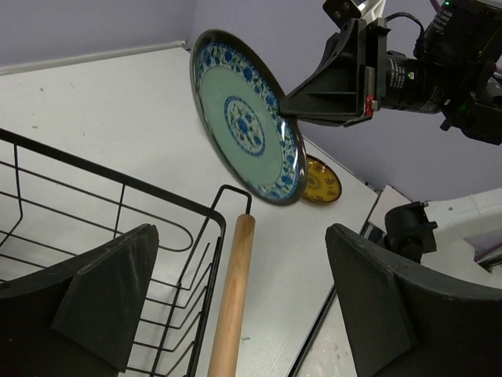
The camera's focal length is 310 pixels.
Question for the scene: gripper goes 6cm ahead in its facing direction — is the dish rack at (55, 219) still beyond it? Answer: Yes.
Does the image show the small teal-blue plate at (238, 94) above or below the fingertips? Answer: Above.
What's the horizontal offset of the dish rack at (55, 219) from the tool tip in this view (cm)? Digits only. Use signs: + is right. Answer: -26.3
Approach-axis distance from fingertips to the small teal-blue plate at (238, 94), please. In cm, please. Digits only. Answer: 15.2
